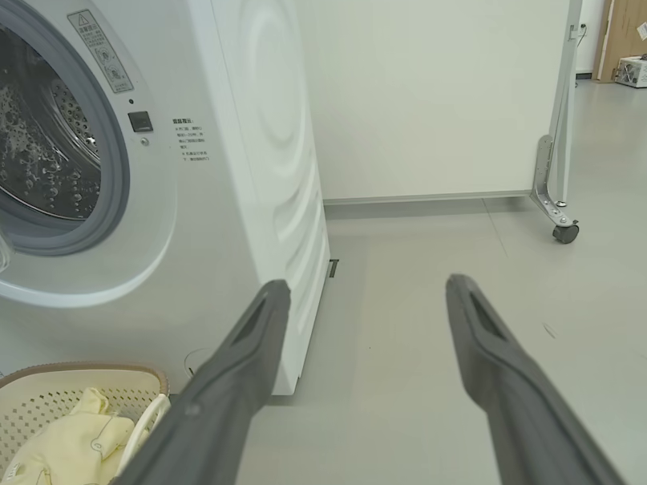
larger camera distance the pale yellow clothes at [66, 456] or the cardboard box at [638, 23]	cardboard box
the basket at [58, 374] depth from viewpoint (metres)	0.62
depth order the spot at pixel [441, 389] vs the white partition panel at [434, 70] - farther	white partition panel at [434, 70]
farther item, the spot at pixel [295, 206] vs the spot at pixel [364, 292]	spot at pixel [364, 292]
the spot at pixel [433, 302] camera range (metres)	0.83
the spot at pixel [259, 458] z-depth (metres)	0.59
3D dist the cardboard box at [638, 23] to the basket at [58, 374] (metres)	3.37
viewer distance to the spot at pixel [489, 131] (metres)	1.01
